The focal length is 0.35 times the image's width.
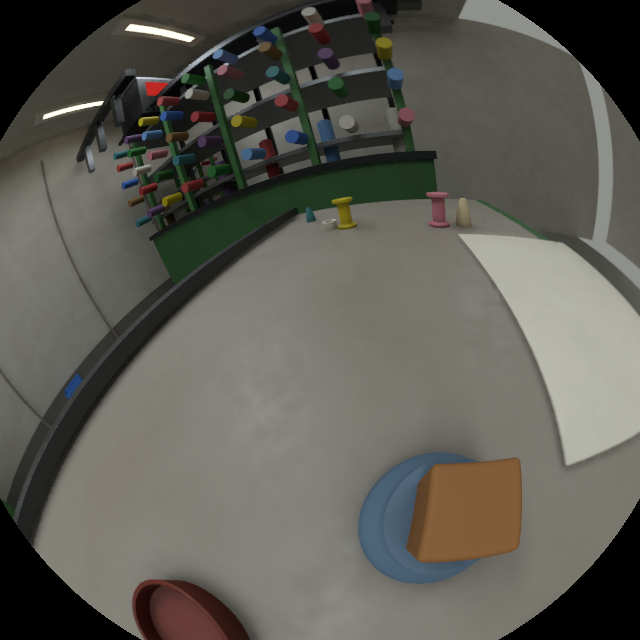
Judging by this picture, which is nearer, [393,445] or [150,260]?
[393,445]

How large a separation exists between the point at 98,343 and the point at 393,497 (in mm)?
4324

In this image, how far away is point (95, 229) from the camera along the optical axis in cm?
209.0

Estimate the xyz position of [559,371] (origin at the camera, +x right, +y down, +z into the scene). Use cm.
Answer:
(25.8, 5.6, 13.2)

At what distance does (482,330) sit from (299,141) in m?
1.58

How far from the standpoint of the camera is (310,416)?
19.8cm

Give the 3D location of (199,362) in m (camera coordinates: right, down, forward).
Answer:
(-0.186, 0.066, 0.303)

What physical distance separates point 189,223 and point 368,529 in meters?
2.64

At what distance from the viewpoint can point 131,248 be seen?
2868mm

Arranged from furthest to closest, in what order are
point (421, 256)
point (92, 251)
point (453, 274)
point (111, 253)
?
point (111, 253) → point (92, 251) → point (421, 256) → point (453, 274)

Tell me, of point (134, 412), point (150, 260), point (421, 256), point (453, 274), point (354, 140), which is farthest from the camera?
point (150, 260)

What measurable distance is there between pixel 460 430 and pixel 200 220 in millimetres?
2488

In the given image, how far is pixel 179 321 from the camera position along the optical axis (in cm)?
44.0

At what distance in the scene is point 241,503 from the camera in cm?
13.4

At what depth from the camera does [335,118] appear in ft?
8.23

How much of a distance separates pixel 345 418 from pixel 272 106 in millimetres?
2212

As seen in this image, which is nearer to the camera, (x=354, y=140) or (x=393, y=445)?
(x=393, y=445)

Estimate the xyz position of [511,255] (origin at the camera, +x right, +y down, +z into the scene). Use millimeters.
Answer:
(406, -137, 330)

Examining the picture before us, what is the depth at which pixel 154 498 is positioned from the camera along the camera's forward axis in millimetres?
132

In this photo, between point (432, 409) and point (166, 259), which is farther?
point (166, 259)

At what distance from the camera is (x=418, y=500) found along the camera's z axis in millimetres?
68

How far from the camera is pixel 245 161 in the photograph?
332.4 cm

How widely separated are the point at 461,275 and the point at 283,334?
313 mm
